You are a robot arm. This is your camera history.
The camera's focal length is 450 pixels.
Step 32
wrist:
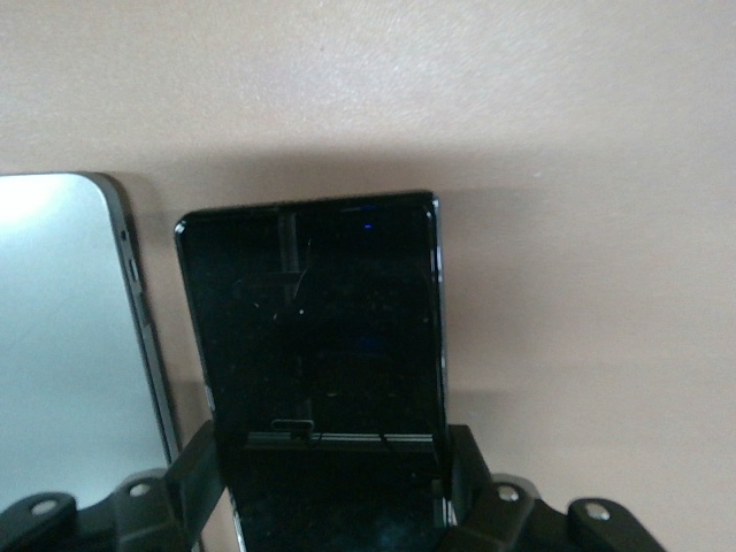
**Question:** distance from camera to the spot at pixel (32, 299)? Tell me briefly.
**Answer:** Approximately 151mm.

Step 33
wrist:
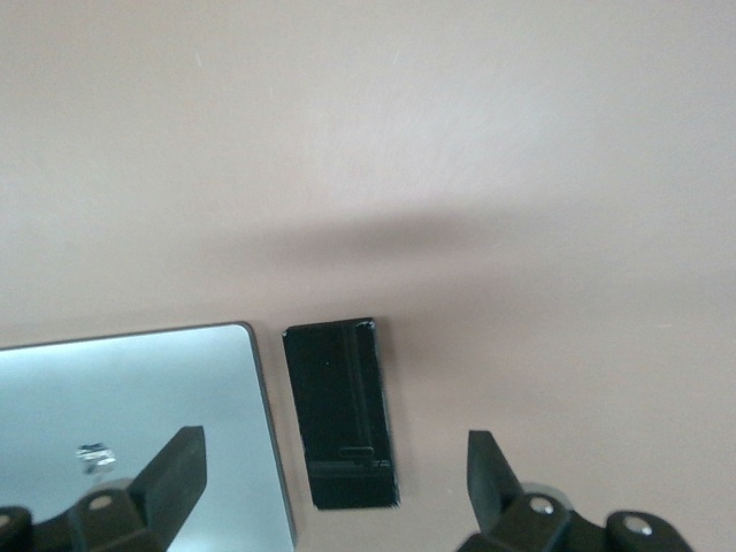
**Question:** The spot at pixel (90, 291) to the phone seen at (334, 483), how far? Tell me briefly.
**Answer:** It comes to 244mm.

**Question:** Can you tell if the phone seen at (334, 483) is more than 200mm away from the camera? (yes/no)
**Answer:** yes

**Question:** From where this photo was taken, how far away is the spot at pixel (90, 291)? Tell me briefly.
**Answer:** 346mm.

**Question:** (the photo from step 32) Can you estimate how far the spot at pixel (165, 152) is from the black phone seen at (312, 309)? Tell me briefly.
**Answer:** Looks like 73mm.

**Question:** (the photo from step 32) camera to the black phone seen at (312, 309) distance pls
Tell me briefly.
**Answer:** Maybe 127mm.

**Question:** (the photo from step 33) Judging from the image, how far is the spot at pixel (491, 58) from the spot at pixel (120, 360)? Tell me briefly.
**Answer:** Around 349mm.

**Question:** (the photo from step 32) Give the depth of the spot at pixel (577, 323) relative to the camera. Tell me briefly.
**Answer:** About 157mm from the camera.

